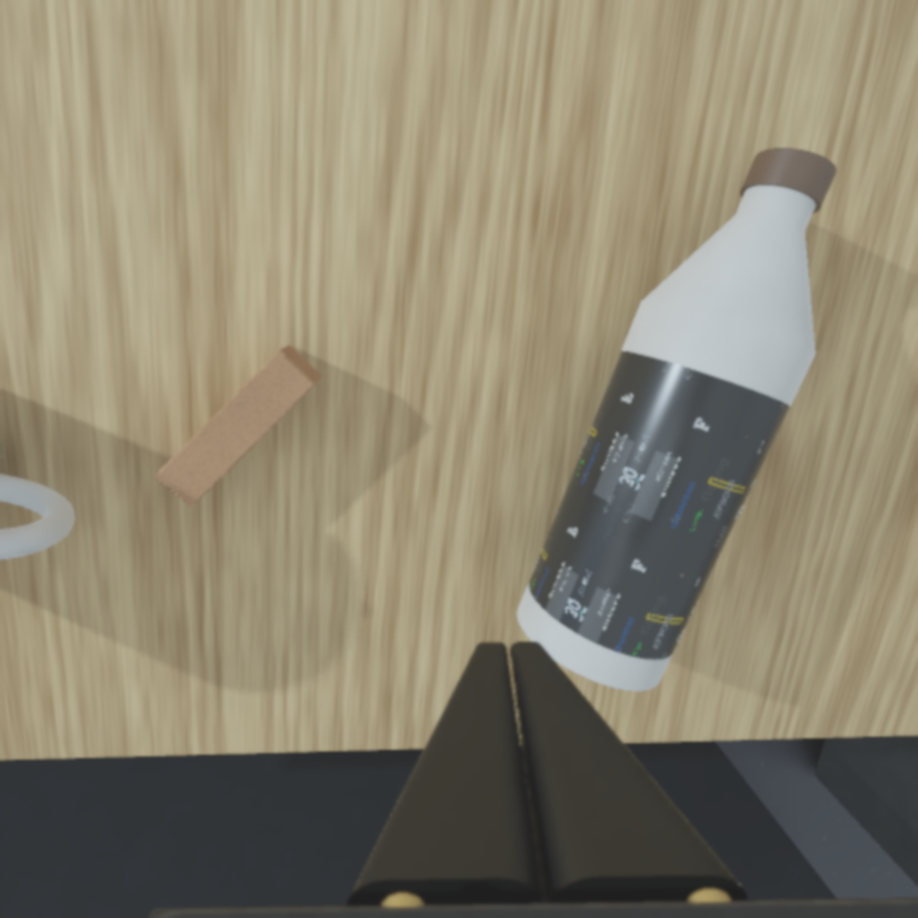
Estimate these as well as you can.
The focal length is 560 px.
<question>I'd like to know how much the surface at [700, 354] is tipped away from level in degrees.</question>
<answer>37 deg</answer>
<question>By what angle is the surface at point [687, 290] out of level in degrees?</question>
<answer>68 deg</answer>
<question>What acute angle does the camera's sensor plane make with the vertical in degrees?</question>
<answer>73 deg</answer>
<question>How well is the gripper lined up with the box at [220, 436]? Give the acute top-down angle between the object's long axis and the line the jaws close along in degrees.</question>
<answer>42 deg</answer>
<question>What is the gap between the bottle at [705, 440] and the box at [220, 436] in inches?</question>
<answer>4.5in</answer>
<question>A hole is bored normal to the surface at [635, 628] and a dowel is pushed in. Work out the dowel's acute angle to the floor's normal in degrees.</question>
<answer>6 deg</answer>
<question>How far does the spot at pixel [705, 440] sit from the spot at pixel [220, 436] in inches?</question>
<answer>7.3in</answer>
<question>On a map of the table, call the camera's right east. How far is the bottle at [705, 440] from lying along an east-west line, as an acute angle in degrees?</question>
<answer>71 deg</answer>
